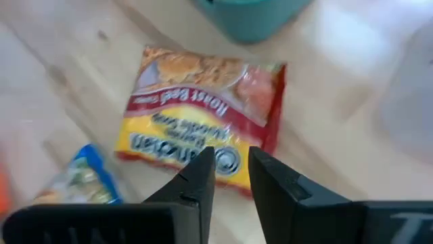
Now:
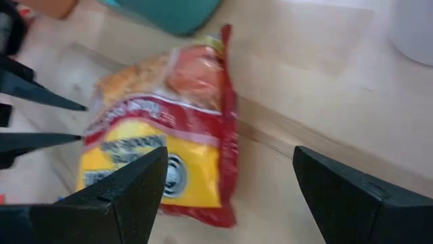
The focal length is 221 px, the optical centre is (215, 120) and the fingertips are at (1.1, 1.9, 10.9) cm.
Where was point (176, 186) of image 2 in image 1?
[232, 168]
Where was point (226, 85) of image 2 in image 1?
[277, 105]
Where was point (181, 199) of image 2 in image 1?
[233, 178]
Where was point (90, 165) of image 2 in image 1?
[138, 129]
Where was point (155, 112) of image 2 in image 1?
[220, 110]
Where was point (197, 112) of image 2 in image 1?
[254, 121]
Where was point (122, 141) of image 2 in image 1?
[182, 121]
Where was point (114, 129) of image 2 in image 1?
[172, 108]
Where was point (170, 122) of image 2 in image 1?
[231, 121]
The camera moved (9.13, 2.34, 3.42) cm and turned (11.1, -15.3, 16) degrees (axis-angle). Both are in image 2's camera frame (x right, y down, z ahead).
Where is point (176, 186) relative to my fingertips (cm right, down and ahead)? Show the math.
In image 1: (232, 168)
Lens distortion: small
Without the rotation = (232, 168) rotated by (-11.1, 15.3, -16) degrees = (318, 204)
Disparity in x = 318 − 176 = 142 px
Pixels from centre = 318 − 215 = 103 px
Depth = (focal length × move right − pixels from centre × move ahead) ÷ disparity = (221 × 9.13 − 103 × 3.42) ÷ 142 = (2017.73 − 352.26) ÷ 142 = 1665.47 ÷ 142 = 11.7 cm
Right of the camera = (x − centre x) × depth ÷ focal length = (176 − 215) × 11.7 ÷ 221 = -2.1 cm
Down from the camera = (y − centre y) × depth ÷ focal length = (186 − 120) × 11.7 ÷ 221 = 3.5 cm
Offset = (right, down, depth) − fingertips = (-2.1, 3.5, 11.7) − (1.1, 1.9, 10.9) = (-3.2, 1.6, 0.8) cm
Would the fingertips close on that exact spot? no
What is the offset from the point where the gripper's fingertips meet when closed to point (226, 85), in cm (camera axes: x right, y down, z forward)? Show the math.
In image 1: (277, 105)
Lens distortion: small
Without the rotation = (277, 105) rotated by (-11.1, 15.3, -16) degrees = (345, 121)
Disparity in x = 345 − 226 = 119 px
Pixels from centre = 345 − 215 = 130 px
Depth = (focal length × move right − pixels from centre × move ahead) ÷ disparity = (221 × 9.13 − 130 × 3.42) ÷ 119 = (2017.73 − 444.6) ÷ 119 = 1573.13 ÷ 119 = 13.2 cm
Right of the camera = (x − centre x) × depth ÷ focal length = (226 − 215) × 13.2 ÷ 221 = 0.7 cm
Down from the camera = (y − centre y) × depth ÷ focal length = (85 − 120) × 13.2 ÷ 221 = -2.1 cm
Offset = (right, down, depth) − fingertips = (0.7, -2.1, 13.2) − (1.1, 1.9, 10.9) = (-0.4, -4.0, 2.3) cm
Would the fingertips close on that exact spot? no
